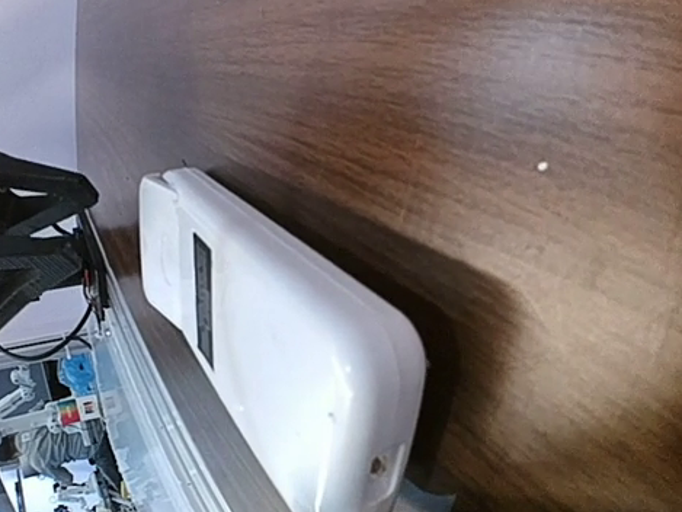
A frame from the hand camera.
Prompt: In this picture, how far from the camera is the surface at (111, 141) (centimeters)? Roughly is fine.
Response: It's about 34 centimeters away.

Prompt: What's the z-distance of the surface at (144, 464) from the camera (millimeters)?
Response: 450 millimeters, roughly.

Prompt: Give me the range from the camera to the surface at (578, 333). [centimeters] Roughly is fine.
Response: Close to 6 centimeters.

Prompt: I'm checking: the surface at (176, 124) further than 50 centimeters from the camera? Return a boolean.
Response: False

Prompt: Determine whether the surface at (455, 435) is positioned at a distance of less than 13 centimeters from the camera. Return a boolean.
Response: True

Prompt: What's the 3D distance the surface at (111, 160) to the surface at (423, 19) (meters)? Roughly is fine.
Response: Around 0.33 meters, point to point.

